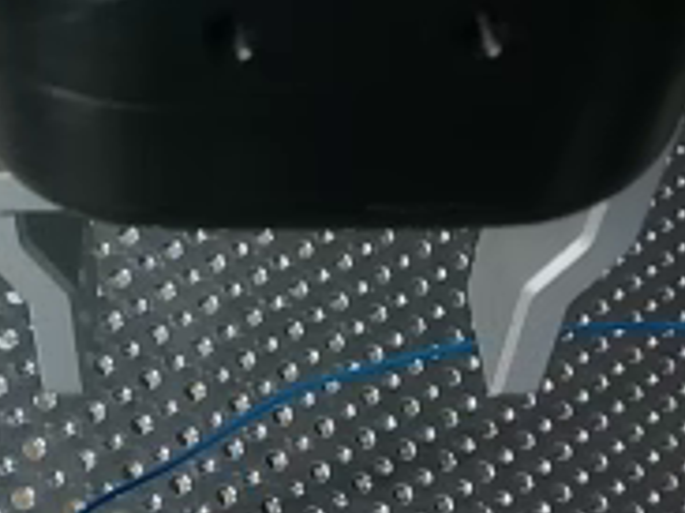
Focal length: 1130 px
Which one is more in the foreground, the spot at pixel (5, 462) or the spot at pixel (222, 267)? Answer in a sentence. The spot at pixel (5, 462) and the spot at pixel (222, 267) differ in depth, and the closer of them is the spot at pixel (5, 462).
how far away is the spot at pixel (323, 398) from the camera in this shot
(Unit: centimetres) Answer in a sentence. The depth of the spot at pixel (323, 398) is 48.8 centimeters.
The spot at pixel (222, 267) is how far from the spot at pixel (129, 230), in centimetres? Answer in a sentence. The spot at pixel (222, 267) lies at a distance from the spot at pixel (129, 230) of about 4.4 centimeters.
From the camera, how far is the spot at pixel (293, 387), in centimetres? Answer in a sentence. The spot at pixel (293, 387) appears at a camera distance of 48.2 centimeters.
